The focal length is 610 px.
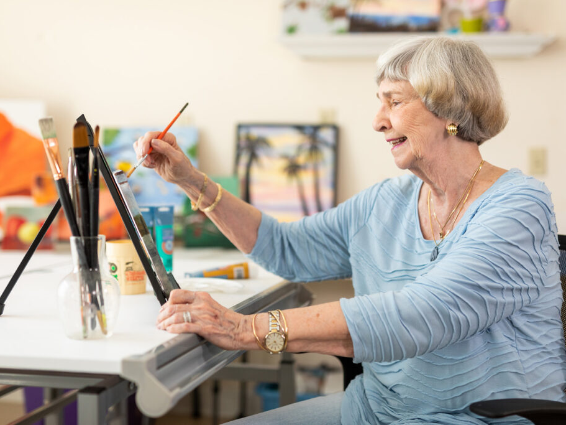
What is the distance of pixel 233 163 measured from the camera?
8.45 ft

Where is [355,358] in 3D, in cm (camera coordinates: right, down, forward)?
(11, 23, 95)

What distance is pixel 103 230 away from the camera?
2.38m

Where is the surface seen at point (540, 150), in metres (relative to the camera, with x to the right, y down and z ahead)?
(1.01, -0.24, 2.41)

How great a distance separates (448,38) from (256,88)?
140cm

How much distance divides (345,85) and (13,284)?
1714 mm

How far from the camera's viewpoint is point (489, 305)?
100 cm

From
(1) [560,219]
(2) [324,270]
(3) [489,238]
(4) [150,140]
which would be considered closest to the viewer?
(3) [489,238]

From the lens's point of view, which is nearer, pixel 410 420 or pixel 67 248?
pixel 410 420

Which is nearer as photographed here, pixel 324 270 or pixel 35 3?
pixel 324 270

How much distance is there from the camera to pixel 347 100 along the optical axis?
99.0 inches

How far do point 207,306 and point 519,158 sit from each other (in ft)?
6.05

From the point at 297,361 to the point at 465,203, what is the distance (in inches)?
59.8

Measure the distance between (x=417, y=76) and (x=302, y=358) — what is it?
1.64 m

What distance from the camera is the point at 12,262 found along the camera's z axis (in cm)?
190

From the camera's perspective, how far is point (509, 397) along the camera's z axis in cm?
107

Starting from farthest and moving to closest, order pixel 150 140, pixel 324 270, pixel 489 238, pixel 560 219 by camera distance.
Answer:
pixel 560 219 → pixel 324 270 → pixel 150 140 → pixel 489 238

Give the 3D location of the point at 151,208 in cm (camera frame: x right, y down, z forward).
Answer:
(-30, -1, 139)

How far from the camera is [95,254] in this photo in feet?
3.08

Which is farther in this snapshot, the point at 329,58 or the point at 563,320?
the point at 329,58

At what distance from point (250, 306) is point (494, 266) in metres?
0.47

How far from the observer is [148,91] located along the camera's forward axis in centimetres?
264

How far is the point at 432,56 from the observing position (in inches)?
47.4
